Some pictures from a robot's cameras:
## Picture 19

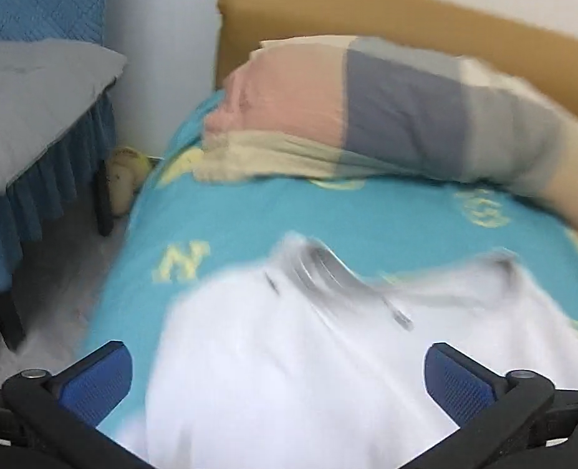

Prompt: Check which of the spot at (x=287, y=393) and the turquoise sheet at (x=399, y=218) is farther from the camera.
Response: For the spot at (x=287, y=393) versus the turquoise sheet at (x=399, y=218), the deeper object is the turquoise sheet at (x=399, y=218).

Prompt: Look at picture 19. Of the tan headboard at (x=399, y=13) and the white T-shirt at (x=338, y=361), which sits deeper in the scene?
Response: Comparing the white T-shirt at (x=338, y=361) and the tan headboard at (x=399, y=13), the more distant object is the tan headboard.

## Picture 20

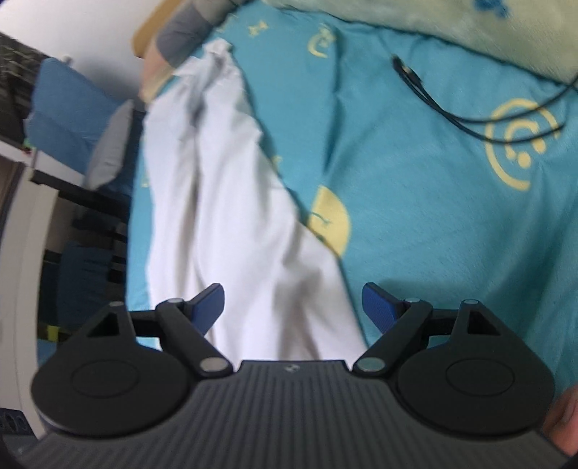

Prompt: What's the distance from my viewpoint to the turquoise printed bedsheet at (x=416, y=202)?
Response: The distance from the camera to the turquoise printed bedsheet at (x=416, y=202) is 18.1cm.

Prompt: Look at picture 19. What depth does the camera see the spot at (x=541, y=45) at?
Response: The scene depth at the spot at (x=541, y=45) is 71.3cm.

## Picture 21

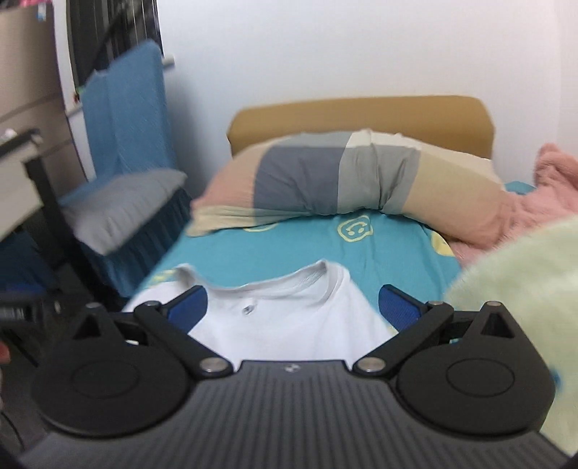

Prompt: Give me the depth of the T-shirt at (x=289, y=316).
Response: Relative to the camera, the T-shirt at (x=289, y=316) sits at a depth of 31.1cm.

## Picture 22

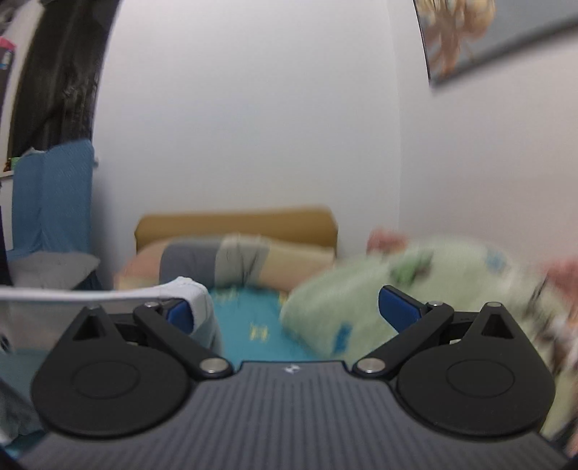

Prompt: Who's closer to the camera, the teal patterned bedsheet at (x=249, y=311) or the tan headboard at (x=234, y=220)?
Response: Between the teal patterned bedsheet at (x=249, y=311) and the tan headboard at (x=234, y=220), the one closer to the camera is the teal patterned bedsheet.

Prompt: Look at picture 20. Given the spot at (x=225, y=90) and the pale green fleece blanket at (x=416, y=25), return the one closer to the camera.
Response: Comparing the spot at (x=225, y=90) and the pale green fleece blanket at (x=416, y=25), the smaller distance from the camera belongs to the pale green fleece blanket at (x=416, y=25).

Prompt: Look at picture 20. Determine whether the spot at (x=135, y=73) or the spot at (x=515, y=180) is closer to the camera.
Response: Looking at the spot at (x=135, y=73) and the spot at (x=515, y=180), the camera sits closer to the spot at (x=515, y=180).

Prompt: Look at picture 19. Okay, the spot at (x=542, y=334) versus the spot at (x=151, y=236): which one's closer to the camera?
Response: Checking the spot at (x=542, y=334) against the spot at (x=151, y=236), the one with less depth is the spot at (x=542, y=334).

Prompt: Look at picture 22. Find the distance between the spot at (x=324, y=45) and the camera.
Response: The scene depth at the spot at (x=324, y=45) is 109.4cm.

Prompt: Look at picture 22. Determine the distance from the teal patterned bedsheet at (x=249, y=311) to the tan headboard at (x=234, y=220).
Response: The straight-line distance between the teal patterned bedsheet at (x=249, y=311) and the tan headboard at (x=234, y=220) is 51.2cm.

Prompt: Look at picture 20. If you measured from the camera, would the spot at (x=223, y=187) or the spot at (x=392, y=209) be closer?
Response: Measured from the camera, the closer of the spot at (x=223, y=187) and the spot at (x=392, y=209) is the spot at (x=392, y=209).

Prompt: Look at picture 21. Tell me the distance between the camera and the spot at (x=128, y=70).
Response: The estimated depth of the spot at (x=128, y=70) from the camera is 72.9cm.

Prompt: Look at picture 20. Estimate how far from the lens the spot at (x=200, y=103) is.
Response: The distance from the camera to the spot at (x=200, y=103) comes out to 37.4cm.

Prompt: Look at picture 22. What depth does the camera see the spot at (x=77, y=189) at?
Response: The range from the camera to the spot at (x=77, y=189) is 83.7cm.

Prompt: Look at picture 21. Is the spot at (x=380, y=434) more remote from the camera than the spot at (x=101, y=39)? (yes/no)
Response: no

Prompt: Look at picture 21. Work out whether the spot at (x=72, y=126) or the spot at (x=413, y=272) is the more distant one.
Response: Of the spot at (x=72, y=126) and the spot at (x=413, y=272), the more distant from the viewpoint is the spot at (x=72, y=126).

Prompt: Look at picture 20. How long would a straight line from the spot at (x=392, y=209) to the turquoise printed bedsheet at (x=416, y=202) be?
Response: The distance of the spot at (x=392, y=209) from the turquoise printed bedsheet at (x=416, y=202) is about 1.9cm.

